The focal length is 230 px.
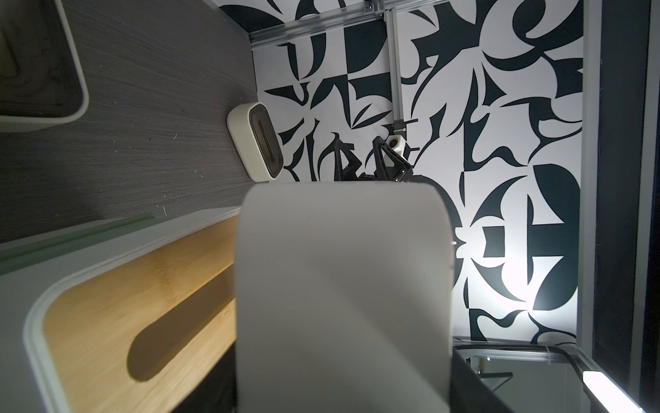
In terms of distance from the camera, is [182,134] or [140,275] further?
[182,134]

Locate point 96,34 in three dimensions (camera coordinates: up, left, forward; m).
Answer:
(0.225, 0.353, 0.338)

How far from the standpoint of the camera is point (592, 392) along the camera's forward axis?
569 mm

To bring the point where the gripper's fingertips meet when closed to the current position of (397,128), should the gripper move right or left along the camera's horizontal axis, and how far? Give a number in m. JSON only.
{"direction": "right", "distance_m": 0.193}

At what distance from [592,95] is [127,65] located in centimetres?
105.8

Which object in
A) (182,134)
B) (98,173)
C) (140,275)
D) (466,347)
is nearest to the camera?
(466,347)

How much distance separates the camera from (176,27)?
47.5 centimetres

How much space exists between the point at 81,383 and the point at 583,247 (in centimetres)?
100.8

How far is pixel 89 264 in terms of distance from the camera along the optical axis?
0.406ft

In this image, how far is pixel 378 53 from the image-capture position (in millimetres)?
730

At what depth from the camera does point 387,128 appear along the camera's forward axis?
2.476 ft

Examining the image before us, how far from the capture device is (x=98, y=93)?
0.334m

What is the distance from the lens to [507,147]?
68.5 centimetres

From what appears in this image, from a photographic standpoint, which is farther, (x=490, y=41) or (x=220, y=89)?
(x=490, y=41)

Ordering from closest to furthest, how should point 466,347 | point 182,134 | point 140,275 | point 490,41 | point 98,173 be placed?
1. point 466,347
2. point 140,275
3. point 98,173
4. point 182,134
5. point 490,41

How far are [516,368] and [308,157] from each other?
934mm

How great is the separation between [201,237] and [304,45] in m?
0.782

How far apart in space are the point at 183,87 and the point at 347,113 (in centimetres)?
46.7

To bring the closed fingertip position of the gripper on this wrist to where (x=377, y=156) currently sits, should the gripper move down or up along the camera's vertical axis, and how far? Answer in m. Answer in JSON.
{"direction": "up", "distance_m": 0.110}

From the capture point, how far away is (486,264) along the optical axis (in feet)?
2.423

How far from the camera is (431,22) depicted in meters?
0.690

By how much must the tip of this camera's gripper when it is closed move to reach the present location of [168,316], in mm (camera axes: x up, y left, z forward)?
(-26, 116, 64)

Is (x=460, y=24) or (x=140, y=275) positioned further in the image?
(x=460, y=24)

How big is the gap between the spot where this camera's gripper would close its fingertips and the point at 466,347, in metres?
0.047

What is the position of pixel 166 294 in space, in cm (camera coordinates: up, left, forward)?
(-6.1, 11.6, 15.8)

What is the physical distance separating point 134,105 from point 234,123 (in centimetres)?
22.8

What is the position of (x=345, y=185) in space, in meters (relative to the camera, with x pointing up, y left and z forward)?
(0.004, -0.003, 0.081)
